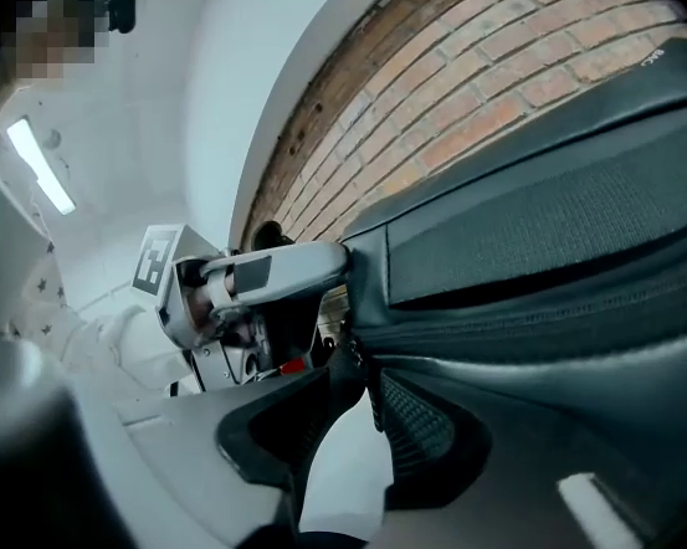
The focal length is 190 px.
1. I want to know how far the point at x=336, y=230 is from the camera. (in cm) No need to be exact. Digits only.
61
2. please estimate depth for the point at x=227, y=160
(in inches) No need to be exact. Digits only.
24
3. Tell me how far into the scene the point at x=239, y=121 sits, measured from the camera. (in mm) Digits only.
461
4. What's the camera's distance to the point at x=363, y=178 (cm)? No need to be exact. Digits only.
46
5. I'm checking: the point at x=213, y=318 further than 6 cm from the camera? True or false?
True
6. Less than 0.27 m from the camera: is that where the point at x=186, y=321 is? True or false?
True
